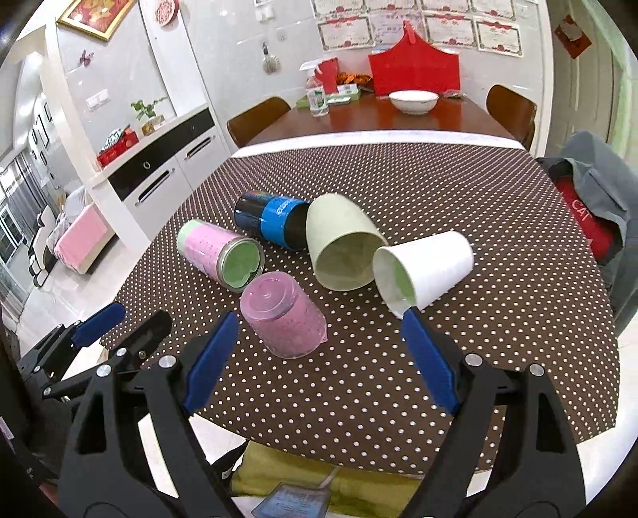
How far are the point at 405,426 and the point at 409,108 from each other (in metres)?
0.795

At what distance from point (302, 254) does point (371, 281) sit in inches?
4.13

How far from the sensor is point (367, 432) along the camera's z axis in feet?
0.518

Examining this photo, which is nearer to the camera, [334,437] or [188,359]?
[188,359]

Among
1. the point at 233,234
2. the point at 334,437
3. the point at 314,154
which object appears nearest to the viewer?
the point at 334,437

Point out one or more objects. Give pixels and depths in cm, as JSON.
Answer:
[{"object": "pink-green can", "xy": [221, 253], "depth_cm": 26.5}, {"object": "pink cup", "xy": [284, 319], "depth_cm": 19.2}]

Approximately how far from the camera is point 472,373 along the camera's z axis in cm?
6.3

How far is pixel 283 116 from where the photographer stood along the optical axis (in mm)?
935

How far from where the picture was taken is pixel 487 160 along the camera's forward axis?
1.322 ft

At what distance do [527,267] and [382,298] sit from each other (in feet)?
0.643

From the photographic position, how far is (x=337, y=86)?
3.388 feet

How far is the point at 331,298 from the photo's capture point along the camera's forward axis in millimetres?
269

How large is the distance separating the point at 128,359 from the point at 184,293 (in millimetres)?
254

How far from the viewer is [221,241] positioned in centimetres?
27.6

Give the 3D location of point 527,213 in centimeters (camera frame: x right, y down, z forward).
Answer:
(32.2, -4.9, 27.9)

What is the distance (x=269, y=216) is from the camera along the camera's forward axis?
1.002 feet

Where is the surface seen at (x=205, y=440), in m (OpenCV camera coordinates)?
(-0.438, 0.750, 0.640)

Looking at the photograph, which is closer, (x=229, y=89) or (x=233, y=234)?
(x=233, y=234)
